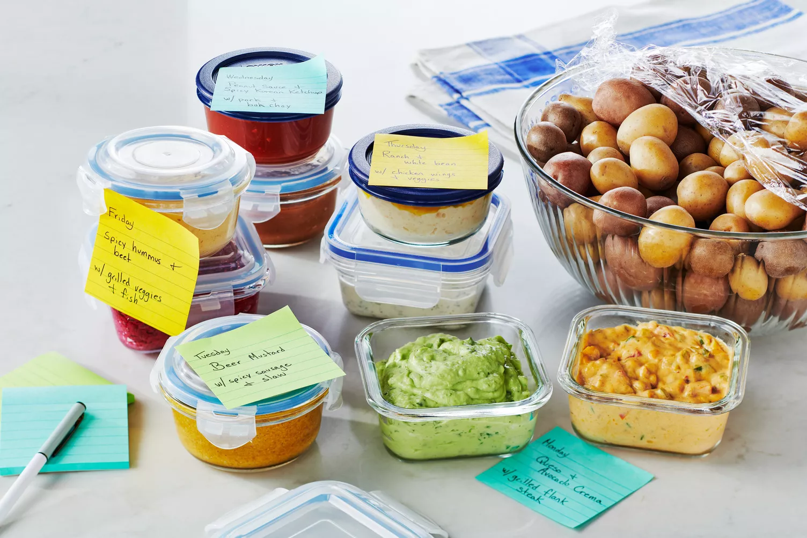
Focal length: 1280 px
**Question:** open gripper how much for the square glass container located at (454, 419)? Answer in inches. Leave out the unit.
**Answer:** 4.5

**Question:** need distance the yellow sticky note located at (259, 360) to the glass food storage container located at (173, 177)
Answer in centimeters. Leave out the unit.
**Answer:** 13.7

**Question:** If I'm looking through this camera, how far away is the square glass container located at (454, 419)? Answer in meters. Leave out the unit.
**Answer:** 0.774

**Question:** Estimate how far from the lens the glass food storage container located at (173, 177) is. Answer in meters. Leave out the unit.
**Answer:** 0.830

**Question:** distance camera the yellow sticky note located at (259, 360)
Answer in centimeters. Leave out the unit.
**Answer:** 78.9

